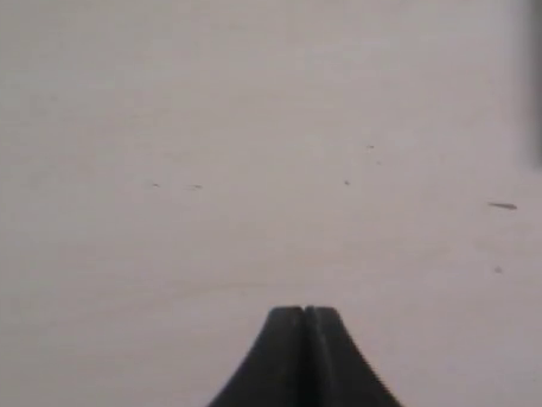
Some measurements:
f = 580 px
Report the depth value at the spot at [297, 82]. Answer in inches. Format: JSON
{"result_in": 10.4}
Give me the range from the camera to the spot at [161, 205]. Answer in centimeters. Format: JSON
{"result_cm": 27.1}
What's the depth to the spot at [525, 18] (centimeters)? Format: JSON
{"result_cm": 26.1}
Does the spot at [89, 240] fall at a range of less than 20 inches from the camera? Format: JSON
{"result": true}
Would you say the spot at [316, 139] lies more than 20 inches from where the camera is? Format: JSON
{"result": false}
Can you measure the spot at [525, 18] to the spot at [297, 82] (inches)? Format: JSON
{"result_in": 4.3}
